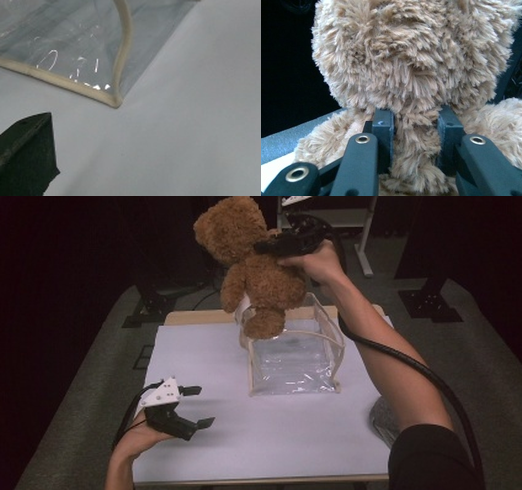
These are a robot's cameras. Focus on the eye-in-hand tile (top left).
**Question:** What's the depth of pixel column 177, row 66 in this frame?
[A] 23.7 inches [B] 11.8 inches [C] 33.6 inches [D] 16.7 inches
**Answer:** B

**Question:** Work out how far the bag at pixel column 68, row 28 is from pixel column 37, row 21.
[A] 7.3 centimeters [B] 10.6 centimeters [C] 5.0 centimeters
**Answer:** C

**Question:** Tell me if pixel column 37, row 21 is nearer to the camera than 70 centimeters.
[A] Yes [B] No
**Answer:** A

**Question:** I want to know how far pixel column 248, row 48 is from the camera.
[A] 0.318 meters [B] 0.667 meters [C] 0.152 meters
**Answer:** A

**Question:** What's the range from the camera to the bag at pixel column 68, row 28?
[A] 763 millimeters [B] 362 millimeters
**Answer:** B

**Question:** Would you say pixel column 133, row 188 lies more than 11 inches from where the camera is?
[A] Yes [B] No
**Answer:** B

